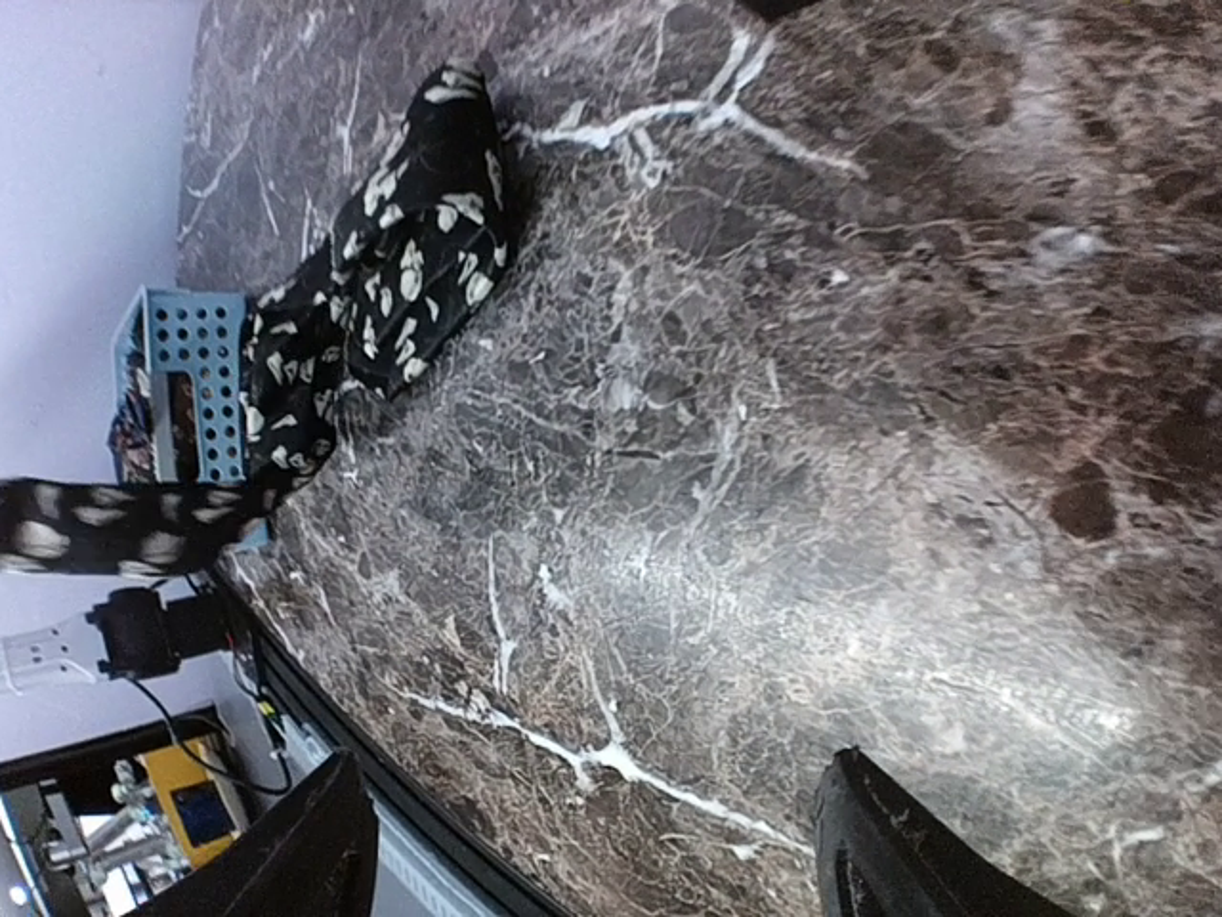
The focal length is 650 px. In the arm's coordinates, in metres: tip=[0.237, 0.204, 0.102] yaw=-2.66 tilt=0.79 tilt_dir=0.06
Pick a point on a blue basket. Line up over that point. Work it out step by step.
Blue basket: pixel (193, 329)
Where the gripper would land: (836, 616)
Gap right in the picture ≈ -0.433 m
Gap up in the picture ≈ 0.100 m
Picture right, in the arm's axes = (cos(yaw), sin(yaw)) = (cos(-2.66), sin(-2.66)) = (-0.886, -0.463)
Picture up, in the arm's axes = (-sin(yaw), cos(yaw)) = (0.463, -0.886)
Move = gap right * picture right + gap up * picture up = -0.433 * (-0.886, -0.463) + 0.100 * (0.463, -0.886) = (0.430, 0.112) m
New position = tip + move = (0.237, 0.204) + (0.430, 0.112) = (0.667, 0.316) m
Length of the move = sqrt(0.430^2 + 0.112^2) = 0.444 m
Lined up to begin with (within 0.02 m)? 0.444 >= 0.02, so no
